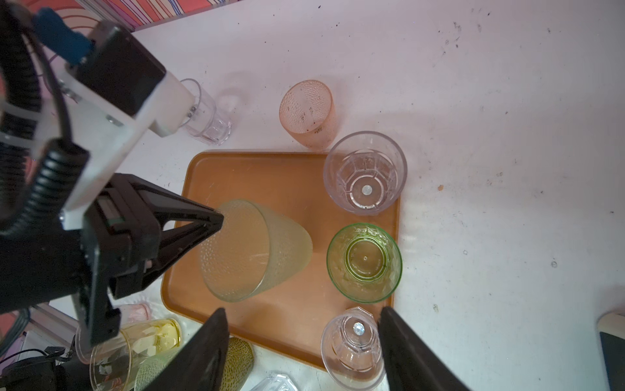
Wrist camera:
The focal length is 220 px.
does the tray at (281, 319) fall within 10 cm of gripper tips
No.
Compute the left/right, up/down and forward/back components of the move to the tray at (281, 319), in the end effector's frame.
2.4 cm to the left, then 20.4 cm down, then 14.3 cm forward.
